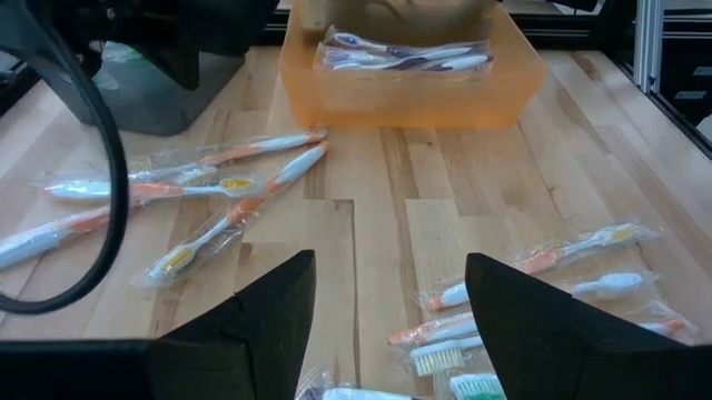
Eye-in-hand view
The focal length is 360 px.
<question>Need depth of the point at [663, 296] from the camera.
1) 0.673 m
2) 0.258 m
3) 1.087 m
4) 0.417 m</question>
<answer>2)</answer>
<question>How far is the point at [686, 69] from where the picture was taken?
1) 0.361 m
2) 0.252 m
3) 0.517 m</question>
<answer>3)</answer>
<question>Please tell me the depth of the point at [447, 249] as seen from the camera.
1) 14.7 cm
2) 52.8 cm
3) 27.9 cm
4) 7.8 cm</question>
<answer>3)</answer>
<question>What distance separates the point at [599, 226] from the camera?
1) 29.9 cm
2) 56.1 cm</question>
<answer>1)</answer>
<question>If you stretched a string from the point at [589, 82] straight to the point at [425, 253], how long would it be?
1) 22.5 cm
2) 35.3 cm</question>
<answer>2)</answer>
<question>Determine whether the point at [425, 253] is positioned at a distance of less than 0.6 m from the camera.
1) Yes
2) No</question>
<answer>1)</answer>
